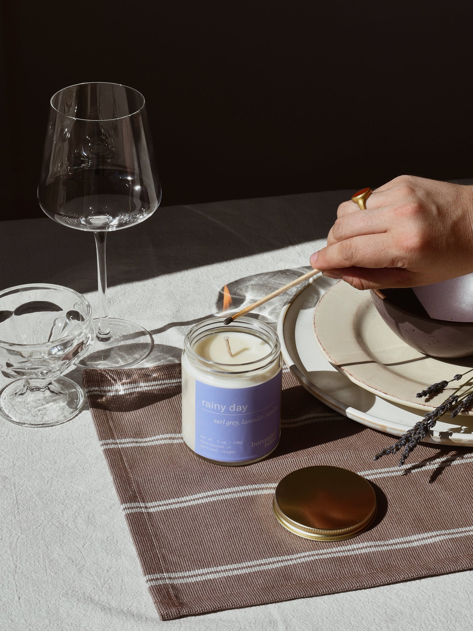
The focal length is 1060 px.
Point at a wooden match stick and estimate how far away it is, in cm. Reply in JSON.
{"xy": [271, 296], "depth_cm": 78.6}
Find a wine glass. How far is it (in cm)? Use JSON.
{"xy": [101, 191], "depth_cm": 86.3}
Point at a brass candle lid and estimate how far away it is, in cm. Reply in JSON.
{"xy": [324, 503], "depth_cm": 71.8}
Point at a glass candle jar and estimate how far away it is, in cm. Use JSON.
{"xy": [231, 390], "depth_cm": 73.0}
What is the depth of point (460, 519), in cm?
72.0
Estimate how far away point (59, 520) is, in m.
0.720
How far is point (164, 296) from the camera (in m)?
0.986
